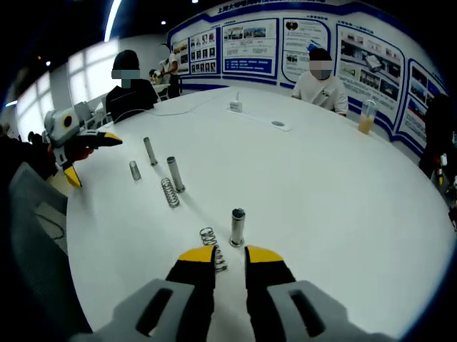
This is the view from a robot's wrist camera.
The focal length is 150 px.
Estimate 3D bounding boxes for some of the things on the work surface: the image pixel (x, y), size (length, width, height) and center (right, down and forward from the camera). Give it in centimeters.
- metal cylindrical pin: [236, 239]; [1.3, 1.1, 5.9]; [0.9, 5.9, 13.6] cm

